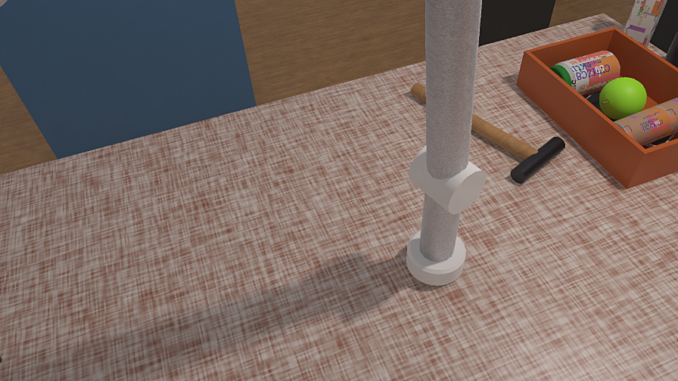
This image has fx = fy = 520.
measured depth of the jar located at (589, 71):
913 mm.
the point at (198, 277) observed depth:
733 mm.
far object the point at (209, 74) vs the hammer located at (510, 144):
The point at (209, 74).
